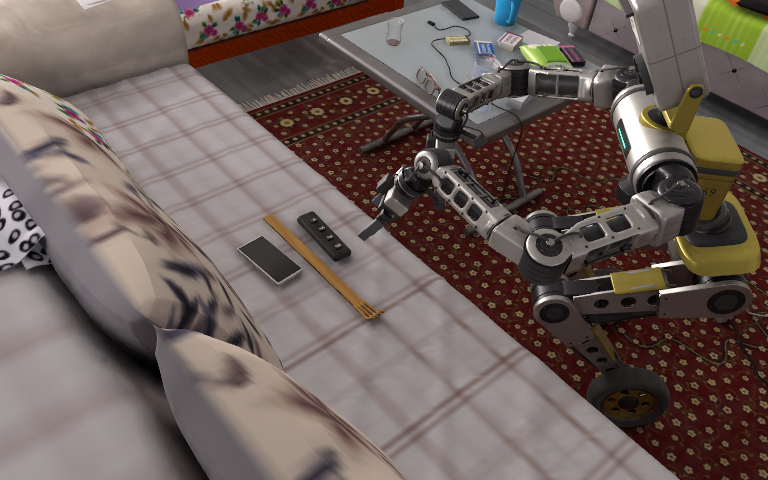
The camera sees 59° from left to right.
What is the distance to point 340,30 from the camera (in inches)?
91.13

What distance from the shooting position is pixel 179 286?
0.90 meters

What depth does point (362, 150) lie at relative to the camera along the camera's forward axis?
2.66m

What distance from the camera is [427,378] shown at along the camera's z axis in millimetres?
1360

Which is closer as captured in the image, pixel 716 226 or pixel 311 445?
pixel 311 445

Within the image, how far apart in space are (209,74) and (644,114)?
2.11 meters

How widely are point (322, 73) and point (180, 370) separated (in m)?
2.51

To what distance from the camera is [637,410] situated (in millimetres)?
1828

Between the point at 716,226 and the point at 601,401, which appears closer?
the point at 716,226

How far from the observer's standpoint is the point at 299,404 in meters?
0.78

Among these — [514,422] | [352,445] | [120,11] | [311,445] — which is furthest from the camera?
[120,11]

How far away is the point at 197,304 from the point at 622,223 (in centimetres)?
78.3

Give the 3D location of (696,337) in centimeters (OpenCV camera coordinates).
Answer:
(97.5, 30.4, 213.1)

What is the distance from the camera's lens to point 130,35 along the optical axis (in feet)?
6.58

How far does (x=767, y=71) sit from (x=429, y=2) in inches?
57.84

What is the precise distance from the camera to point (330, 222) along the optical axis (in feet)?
5.49

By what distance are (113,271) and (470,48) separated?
171.3cm

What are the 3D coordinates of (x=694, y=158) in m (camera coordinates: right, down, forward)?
(0.644, -0.169, 1.416)

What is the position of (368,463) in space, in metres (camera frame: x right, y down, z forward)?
(-0.017, 0.247, 0.754)

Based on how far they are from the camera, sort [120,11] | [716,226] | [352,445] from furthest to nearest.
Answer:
1. [120,11]
2. [716,226]
3. [352,445]

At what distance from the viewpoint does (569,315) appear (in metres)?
1.64

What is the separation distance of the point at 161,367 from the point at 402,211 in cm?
69.7

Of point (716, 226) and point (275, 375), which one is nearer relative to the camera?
point (275, 375)
